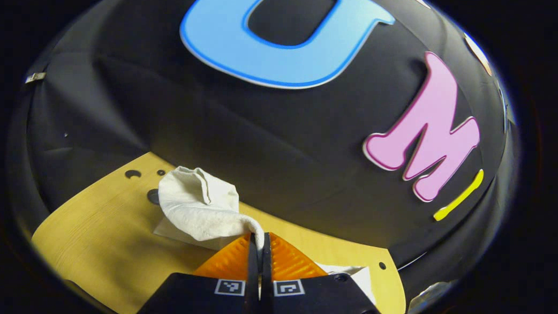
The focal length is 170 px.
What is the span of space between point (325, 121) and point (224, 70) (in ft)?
0.59

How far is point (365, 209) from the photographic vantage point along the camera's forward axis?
0.37 metres

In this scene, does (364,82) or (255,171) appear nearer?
(364,82)

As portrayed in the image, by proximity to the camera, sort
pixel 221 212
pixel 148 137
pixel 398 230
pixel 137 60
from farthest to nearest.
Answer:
pixel 398 230 → pixel 148 137 → pixel 137 60 → pixel 221 212

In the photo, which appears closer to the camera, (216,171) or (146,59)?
(146,59)

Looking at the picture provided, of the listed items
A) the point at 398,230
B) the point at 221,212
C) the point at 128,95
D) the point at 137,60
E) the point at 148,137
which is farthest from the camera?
the point at 398,230

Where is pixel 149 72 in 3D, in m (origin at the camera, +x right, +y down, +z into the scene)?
(-0.241, -0.189, 0.218)

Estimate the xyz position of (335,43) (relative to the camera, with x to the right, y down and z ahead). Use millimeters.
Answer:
(85, -180, 183)

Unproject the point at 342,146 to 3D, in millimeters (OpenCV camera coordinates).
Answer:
(109, -21, 278)

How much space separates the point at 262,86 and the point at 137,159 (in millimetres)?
411

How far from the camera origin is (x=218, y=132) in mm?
293

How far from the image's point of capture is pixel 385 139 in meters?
0.25

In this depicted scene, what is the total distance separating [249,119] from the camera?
0.886 feet

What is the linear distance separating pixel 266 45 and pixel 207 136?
0.695 feet

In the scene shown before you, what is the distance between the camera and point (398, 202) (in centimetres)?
34.8

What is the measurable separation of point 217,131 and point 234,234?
0.729 ft

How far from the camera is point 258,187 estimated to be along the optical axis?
371 millimetres

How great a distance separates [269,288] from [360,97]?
27.2 centimetres

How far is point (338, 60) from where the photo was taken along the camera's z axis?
0.646 feet

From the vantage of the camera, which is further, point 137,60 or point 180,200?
point 137,60

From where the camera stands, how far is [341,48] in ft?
0.61

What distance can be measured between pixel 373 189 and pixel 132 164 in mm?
605

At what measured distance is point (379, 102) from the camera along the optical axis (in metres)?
0.22
